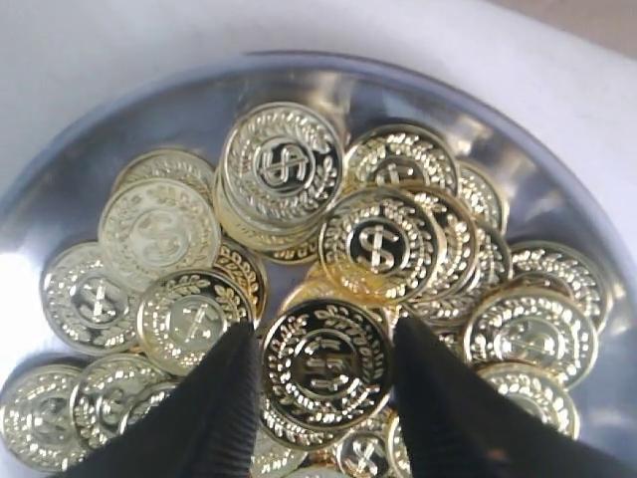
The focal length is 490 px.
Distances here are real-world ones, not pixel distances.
### Judging from the image, how far is the point at (486, 237) from the point at (291, 42)? Roughly is fine. Tell me briefly.
approx 8 cm

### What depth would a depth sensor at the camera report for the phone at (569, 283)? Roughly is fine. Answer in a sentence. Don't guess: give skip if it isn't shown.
skip

